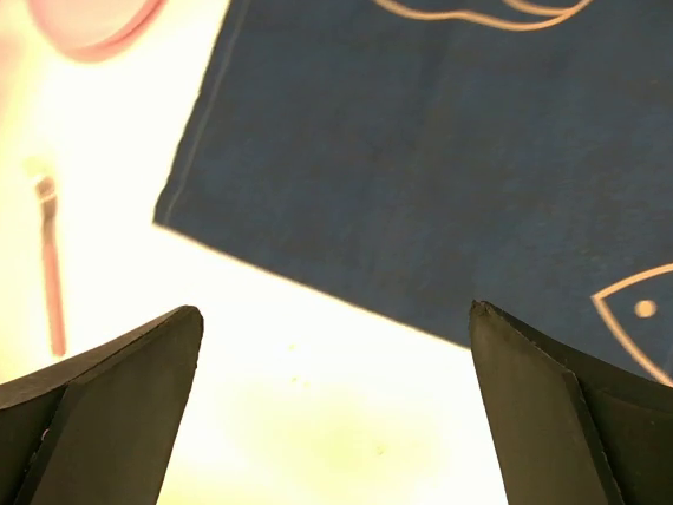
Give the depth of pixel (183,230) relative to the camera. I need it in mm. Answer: 443 millimeters
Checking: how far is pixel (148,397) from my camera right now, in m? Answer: 0.112 meters
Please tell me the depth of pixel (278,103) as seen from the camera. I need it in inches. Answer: 16.6 inches
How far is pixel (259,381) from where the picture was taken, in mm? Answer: 402 millimeters
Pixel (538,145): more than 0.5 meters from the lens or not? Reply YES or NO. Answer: NO
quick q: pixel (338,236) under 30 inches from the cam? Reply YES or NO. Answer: YES
